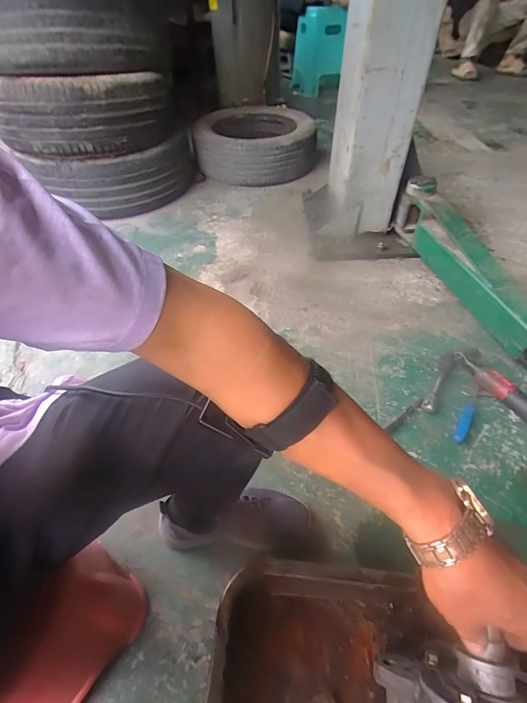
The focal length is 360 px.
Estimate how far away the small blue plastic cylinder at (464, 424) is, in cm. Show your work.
Edges: (470, 404), (458, 444)
Actual size: about 8.8 cm
Size in pixels = sqrt((470 - 458)^2 + (444 - 404)^2) = 42 px
Distance from the camera = focal length * actual size / size in pixels = 360 * 8.8 / 42 = 75.4 cm
